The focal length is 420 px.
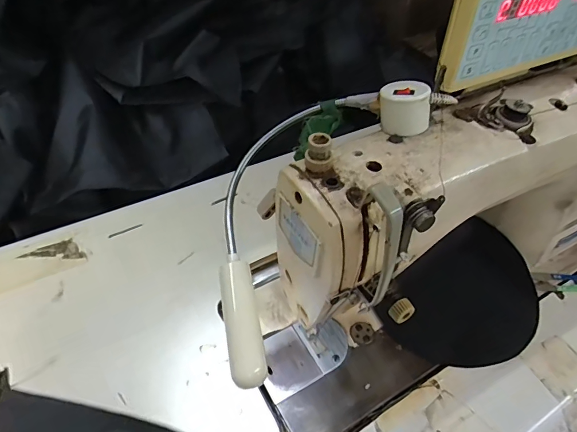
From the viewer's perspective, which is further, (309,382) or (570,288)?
(570,288)

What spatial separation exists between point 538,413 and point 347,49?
86.9 cm

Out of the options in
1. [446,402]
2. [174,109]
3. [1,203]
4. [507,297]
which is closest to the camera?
[446,402]

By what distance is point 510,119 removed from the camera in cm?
33.4

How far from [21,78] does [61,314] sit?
14.96 inches

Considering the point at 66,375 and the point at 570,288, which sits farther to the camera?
the point at 570,288

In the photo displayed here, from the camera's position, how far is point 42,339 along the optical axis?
431 mm

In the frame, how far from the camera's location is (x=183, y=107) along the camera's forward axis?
0.685 meters

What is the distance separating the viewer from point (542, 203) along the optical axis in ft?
1.453

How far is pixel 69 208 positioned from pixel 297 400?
40.1 centimetres

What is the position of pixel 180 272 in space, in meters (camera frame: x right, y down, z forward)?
(-0.124, 0.064, 0.499)

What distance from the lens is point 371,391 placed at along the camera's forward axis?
1.343 ft

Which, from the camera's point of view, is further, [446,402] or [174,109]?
[174,109]

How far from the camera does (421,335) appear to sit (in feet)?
1.800

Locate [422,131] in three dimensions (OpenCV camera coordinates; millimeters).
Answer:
(106, -67, 327)

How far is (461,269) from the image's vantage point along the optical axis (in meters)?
0.508

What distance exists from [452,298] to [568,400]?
0.517 ft

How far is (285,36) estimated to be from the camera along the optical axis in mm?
954

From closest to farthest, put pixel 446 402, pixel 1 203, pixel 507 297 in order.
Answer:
pixel 446 402 < pixel 507 297 < pixel 1 203

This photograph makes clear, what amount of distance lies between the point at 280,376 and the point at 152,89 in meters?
0.463

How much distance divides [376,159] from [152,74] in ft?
1.649

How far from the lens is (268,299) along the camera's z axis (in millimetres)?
486

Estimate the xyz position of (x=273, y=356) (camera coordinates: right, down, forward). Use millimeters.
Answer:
(-15, 143, 438)
